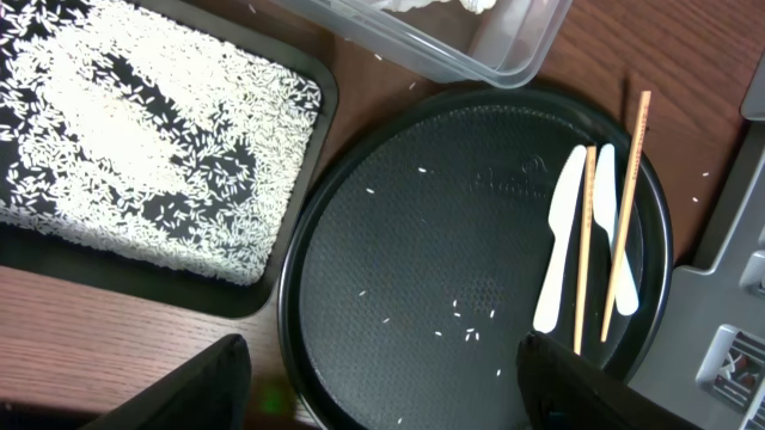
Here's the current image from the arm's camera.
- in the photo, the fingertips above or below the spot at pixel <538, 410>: above
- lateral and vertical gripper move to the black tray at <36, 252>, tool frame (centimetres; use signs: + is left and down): [+23.2, +6.3]
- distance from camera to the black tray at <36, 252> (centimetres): 25.6
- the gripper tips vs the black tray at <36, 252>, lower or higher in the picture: lower
